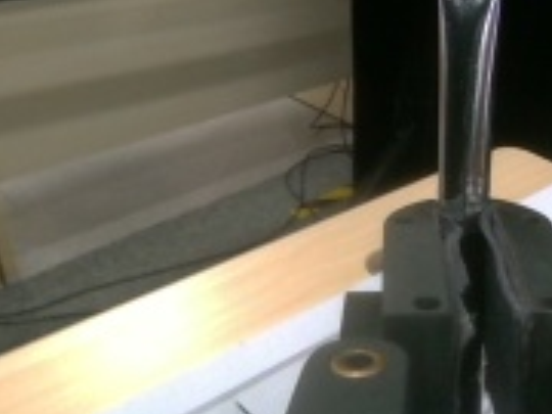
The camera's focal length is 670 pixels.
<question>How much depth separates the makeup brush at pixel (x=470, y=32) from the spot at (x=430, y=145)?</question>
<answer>~5.0 feet</answer>
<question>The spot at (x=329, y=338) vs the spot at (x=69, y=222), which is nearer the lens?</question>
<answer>the spot at (x=329, y=338)</answer>
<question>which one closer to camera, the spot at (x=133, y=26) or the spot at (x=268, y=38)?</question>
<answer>the spot at (x=133, y=26)</answer>
